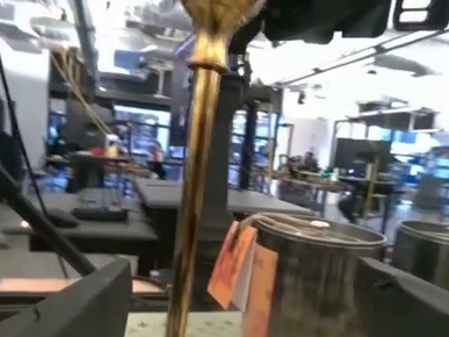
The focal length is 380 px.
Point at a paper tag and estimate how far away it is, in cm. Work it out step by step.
Pixel: (226, 287)
Opposite edges: (225, 307), (237, 222)
Size in the image = √((237 - 225)² + (307 - 222)²) = 86 px
Actual size ≈ 5.3 cm
Depth = focal length × actual size / size in the image = 380 × 5.3 / 86 = 23.4 cm
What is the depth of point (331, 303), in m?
0.190
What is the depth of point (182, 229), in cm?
11.8
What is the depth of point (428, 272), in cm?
23.7
